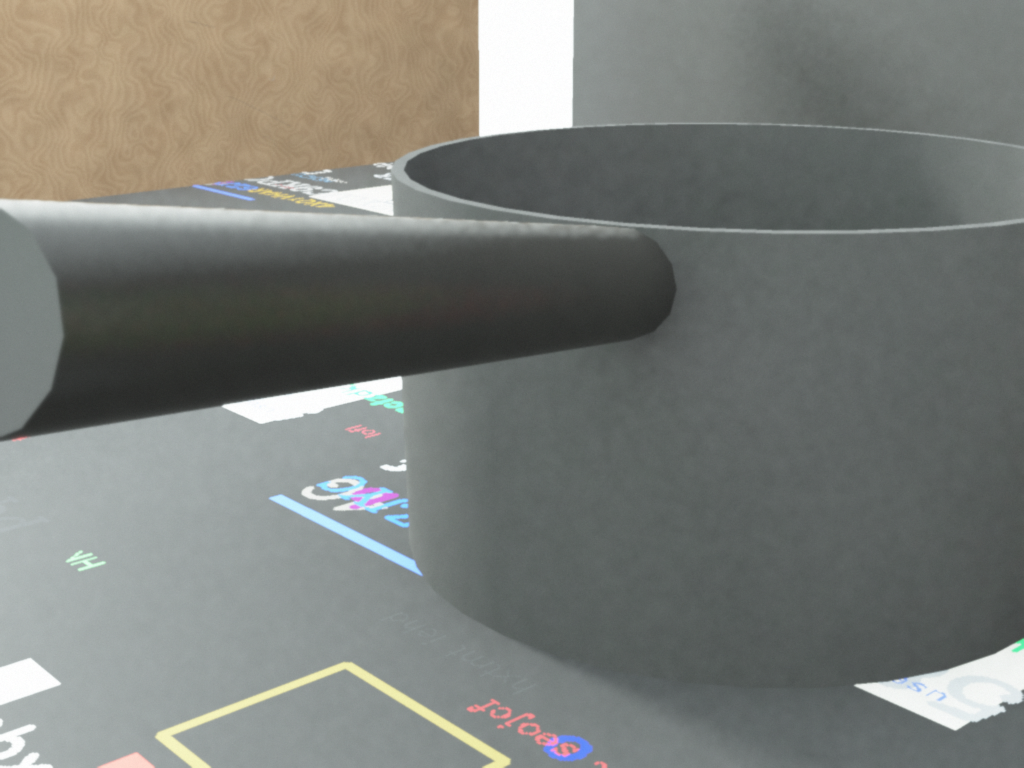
camera range to the point at (x=161, y=472): 423mm
distance from camera to the pot at pixel (x=648, y=465): 292mm
measured depth of the point at (x=54, y=276): 125mm
distance camera to the point at (x=564, y=375): 294mm
